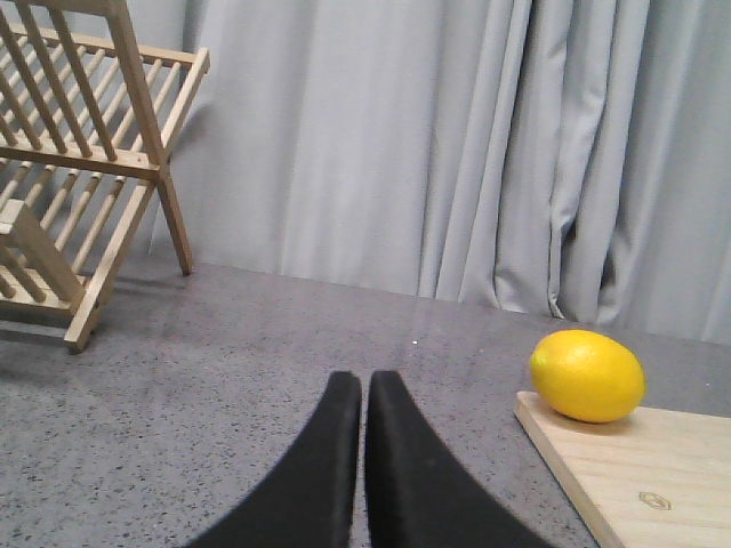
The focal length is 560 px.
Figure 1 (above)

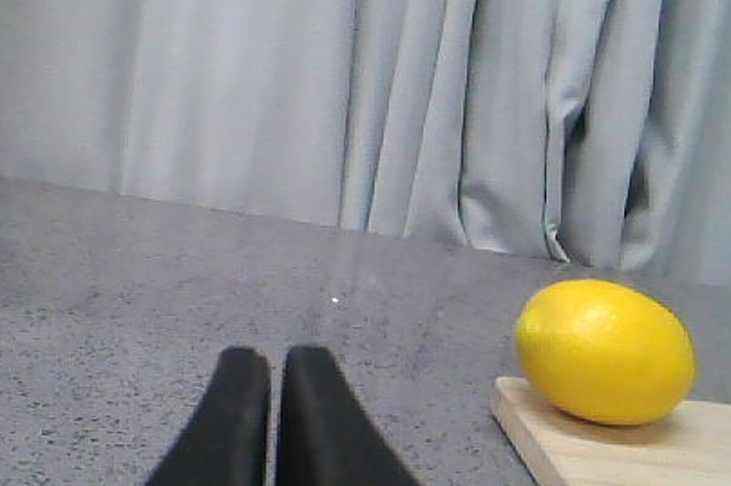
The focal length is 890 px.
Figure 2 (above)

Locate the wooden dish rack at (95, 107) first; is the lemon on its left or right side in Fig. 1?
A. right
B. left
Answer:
A
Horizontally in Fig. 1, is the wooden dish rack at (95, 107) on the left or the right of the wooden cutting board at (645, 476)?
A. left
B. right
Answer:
A
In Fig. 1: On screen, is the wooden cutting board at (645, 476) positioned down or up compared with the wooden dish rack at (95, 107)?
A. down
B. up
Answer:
A
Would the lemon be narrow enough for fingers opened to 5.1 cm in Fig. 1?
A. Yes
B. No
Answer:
B
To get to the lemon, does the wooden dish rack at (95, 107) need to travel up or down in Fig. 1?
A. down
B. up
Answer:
A
